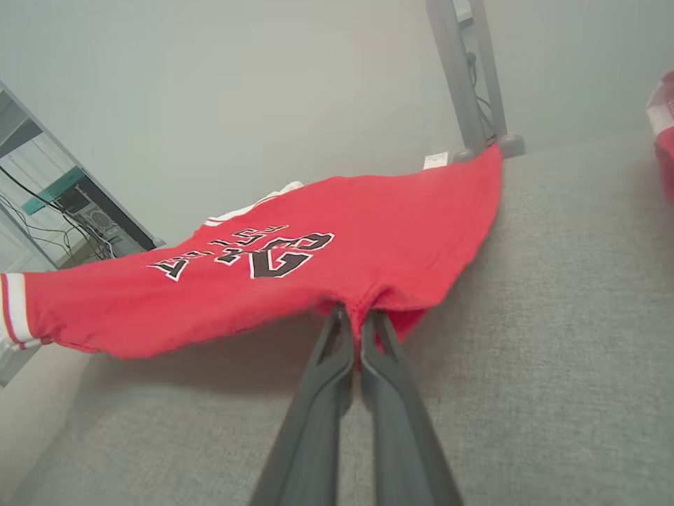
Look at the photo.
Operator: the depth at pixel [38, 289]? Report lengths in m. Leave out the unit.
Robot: 0.252
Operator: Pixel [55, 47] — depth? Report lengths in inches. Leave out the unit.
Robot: 28.7
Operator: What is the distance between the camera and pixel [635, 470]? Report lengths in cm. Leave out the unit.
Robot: 10.4
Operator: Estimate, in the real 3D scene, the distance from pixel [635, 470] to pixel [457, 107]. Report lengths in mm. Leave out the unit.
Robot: 567
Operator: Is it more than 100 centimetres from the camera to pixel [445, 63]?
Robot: No
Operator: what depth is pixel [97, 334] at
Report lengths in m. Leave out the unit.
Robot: 0.238
